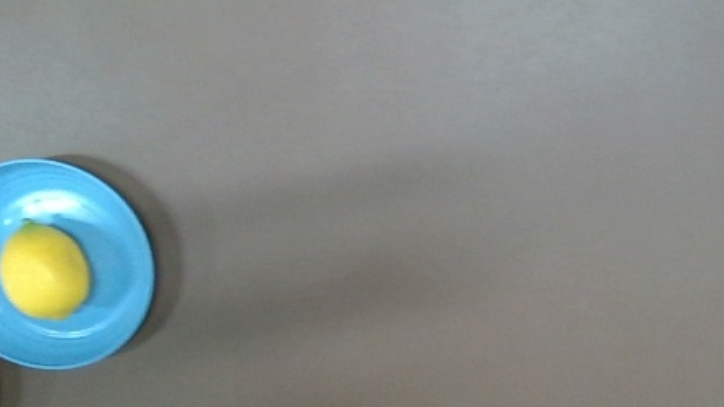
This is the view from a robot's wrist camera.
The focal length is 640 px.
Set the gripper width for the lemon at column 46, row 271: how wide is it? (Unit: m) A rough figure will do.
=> It's about 0.08 m across.
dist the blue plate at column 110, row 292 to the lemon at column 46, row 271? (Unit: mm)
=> Close to 64 mm.
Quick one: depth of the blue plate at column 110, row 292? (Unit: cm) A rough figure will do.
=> Depth: 59 cm.
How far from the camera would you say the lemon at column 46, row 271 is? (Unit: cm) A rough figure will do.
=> Somewhere near 54 cm.
